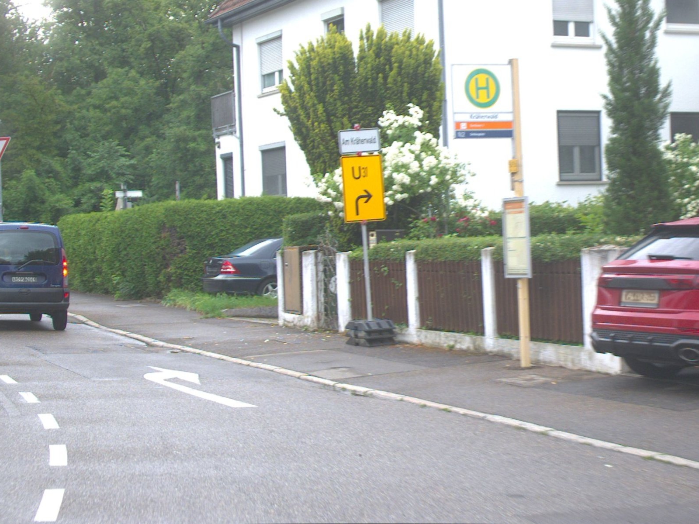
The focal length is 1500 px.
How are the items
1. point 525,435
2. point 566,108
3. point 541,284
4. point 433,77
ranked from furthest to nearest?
point 566,108
point 433,77
point 541,284
point 525,435

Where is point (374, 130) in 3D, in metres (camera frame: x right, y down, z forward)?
(0.40, -2.08, 23.80)

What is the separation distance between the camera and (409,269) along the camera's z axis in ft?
67.4

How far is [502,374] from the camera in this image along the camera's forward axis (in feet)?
53.8

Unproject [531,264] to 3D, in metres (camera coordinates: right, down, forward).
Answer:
(2.02, 0.02, 16.59)

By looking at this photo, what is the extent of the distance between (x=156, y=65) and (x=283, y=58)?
40.2m

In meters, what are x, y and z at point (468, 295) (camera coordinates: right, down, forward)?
(1.50, 0.43, 18.88)

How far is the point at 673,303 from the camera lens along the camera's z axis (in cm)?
1347

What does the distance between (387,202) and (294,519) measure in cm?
1242

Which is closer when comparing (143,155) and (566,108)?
(566,108)

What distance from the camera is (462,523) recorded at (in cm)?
808

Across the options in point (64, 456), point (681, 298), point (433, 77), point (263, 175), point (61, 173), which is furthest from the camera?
point (61, 173)

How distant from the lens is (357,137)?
2025 cm

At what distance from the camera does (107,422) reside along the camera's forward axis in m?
12.6

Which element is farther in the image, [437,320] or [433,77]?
[433,77]

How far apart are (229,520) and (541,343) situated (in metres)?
8.95

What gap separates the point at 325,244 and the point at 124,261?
35.2ft

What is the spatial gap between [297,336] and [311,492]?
1359 cm

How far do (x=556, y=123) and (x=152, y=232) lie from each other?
29.4 feet

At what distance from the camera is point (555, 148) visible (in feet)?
103

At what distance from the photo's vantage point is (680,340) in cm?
1316

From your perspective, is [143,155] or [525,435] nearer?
[525,435]

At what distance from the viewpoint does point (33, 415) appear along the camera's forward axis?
13.1 metres
